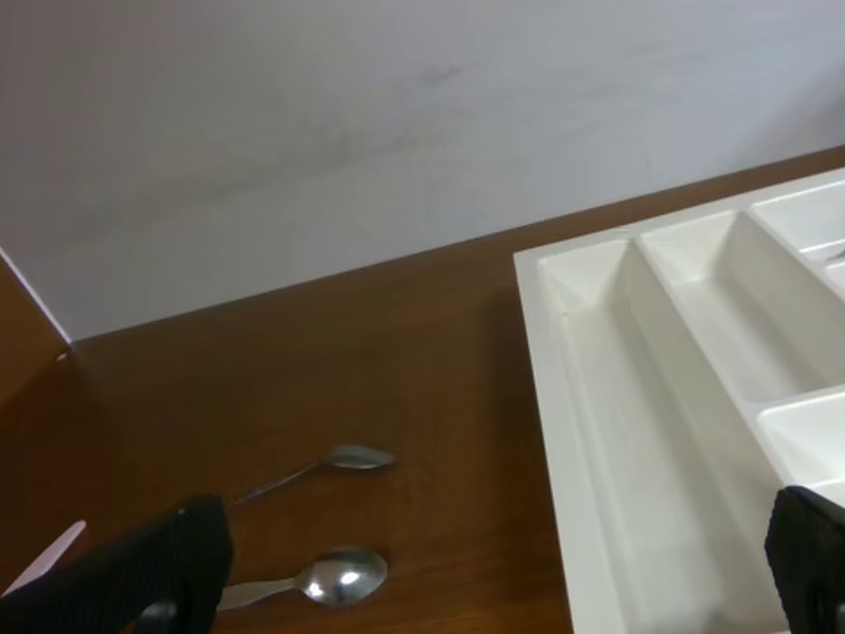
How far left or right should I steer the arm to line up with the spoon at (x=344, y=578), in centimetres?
Left 7.9 centimetres.
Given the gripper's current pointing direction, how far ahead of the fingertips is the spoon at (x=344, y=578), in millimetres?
127 millimetres.
